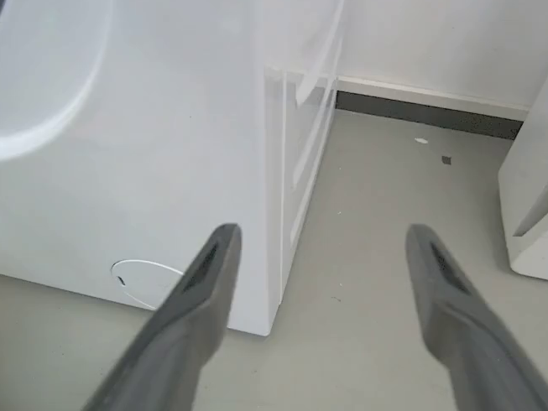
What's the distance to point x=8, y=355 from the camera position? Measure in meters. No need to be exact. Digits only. 0.49
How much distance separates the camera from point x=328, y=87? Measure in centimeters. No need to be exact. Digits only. 61
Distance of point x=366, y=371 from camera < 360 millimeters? no
